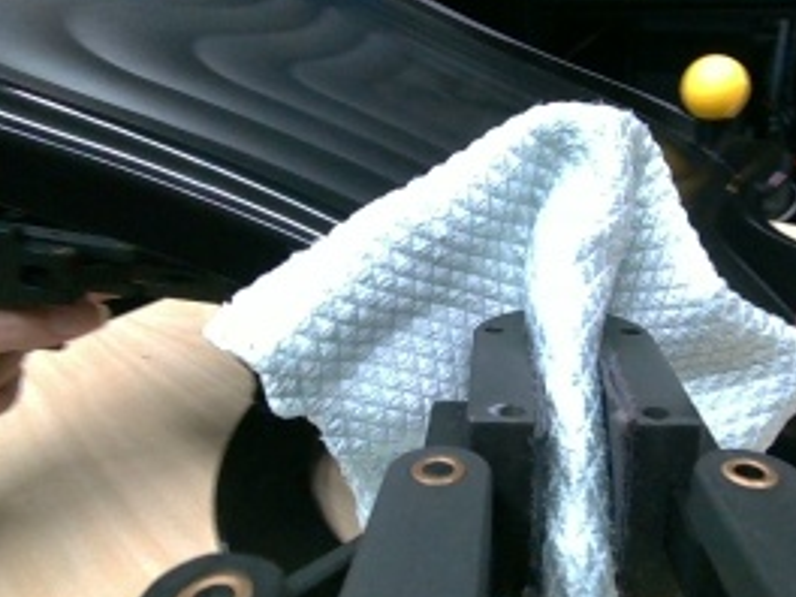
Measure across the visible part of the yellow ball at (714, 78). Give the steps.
Actual span: about 3.0 cm
Opposite edges: (714, 55), (714, 119)
Apparent span = 119 - 55 = 64 px
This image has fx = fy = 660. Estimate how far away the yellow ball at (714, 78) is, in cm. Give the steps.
Distance = focal length * actual span / apparent span = 660 * 3.0 / 64 = 30.9 cm
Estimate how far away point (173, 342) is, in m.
0.42
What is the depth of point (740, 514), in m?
0.06
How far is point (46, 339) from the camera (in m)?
0.24
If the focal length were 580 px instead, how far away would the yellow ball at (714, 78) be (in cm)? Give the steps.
Distance = focal length * actual span / apparent span = 580 * 3.0 / 64 = 27.2 cm
